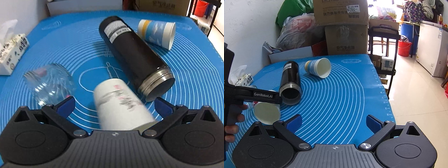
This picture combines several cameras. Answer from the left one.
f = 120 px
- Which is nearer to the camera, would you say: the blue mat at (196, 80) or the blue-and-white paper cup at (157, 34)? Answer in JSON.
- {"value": "blue mat"}
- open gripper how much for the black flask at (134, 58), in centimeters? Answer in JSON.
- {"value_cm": 6}
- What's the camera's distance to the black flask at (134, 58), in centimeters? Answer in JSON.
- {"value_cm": 18}
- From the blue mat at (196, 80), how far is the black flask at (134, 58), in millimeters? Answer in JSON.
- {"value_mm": 151}
